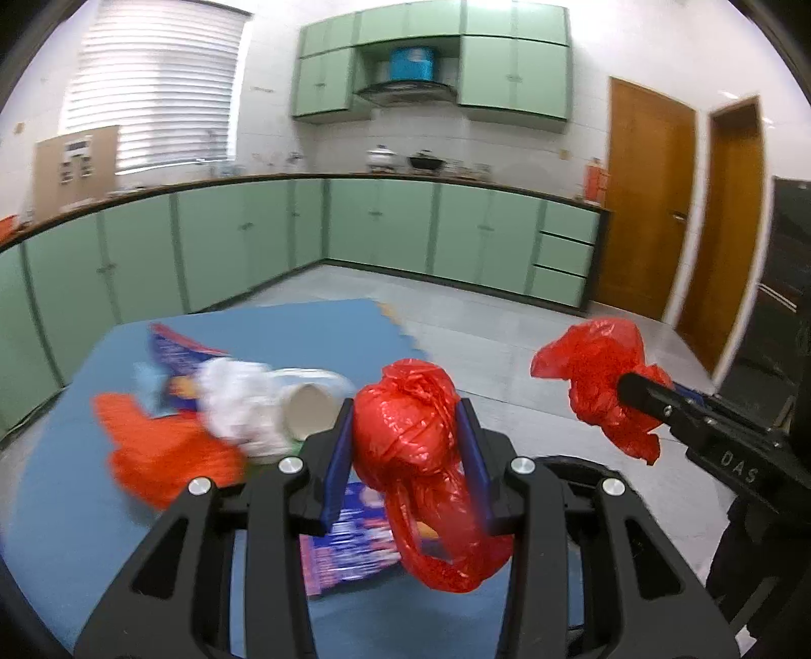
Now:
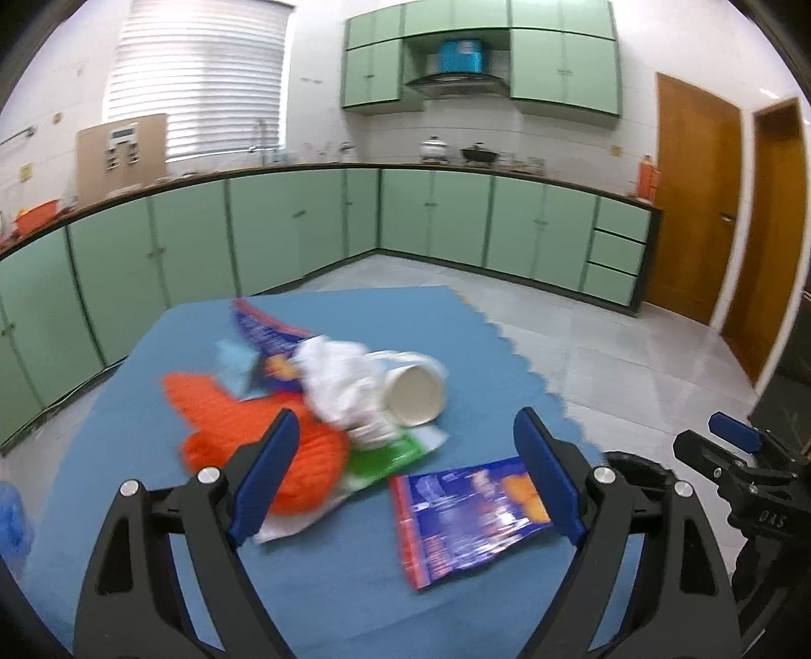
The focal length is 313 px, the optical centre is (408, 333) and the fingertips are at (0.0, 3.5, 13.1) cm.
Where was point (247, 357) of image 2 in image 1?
[156, 378]
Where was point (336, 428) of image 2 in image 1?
[228, 443]
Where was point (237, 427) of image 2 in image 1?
[146, 443]
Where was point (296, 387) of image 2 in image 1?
[196, 405]
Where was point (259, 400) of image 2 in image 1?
[166, 418]
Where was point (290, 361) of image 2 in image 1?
[194, 381]
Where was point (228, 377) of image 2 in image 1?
[143, 397]
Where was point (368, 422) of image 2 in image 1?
[260, 437]
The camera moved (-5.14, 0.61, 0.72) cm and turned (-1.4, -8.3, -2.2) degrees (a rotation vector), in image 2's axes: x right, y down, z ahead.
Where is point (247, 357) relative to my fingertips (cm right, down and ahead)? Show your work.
Match in image 1: (156, 378)
Lens distortion: too large to triangulate
Estimated depth ≈ 20.3 cm
Right of the camera ≈ -11.6 cm
Down from the camera ≈ 1.7 cm
Offset = (right, down, depth) − fingertips = (-11.6, 1.7, 20.3) − (0.0, 3.5, 13.1) = (-11.6, -1.8, 7.2) cm
Between the fingers? no
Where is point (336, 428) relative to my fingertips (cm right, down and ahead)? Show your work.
Match in image 1: (228, 443)
Lens distortion: too large to triangulate
Estimated depth ≈ 19.4 cm
Right of the camera ≈ -4.7 cm
Down from the camera ≈ 6.2 cm
Offset = (right, down, depth) − fingertips = (-4.7, 6.2, 19.4) − (0.0, 3.5, 13.1) = (-4.7, 2.7, 6.3) cm
Between the fingers? no
